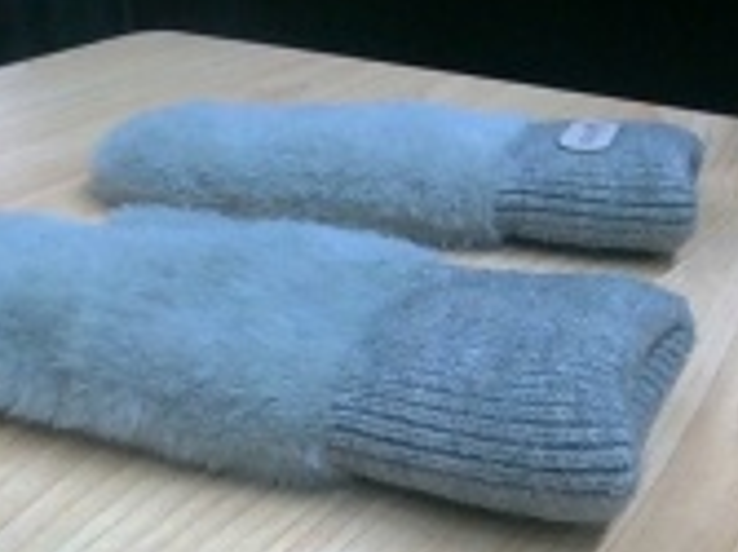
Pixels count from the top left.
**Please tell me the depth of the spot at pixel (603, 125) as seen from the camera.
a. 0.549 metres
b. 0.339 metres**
b

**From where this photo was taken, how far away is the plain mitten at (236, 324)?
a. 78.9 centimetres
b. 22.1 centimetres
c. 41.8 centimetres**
b

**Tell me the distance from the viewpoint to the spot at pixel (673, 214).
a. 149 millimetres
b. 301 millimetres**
b

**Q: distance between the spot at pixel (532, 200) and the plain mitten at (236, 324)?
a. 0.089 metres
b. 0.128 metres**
b

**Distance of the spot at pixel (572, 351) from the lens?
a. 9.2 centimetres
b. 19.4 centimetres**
b

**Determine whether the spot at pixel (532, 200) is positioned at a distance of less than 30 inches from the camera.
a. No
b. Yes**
b

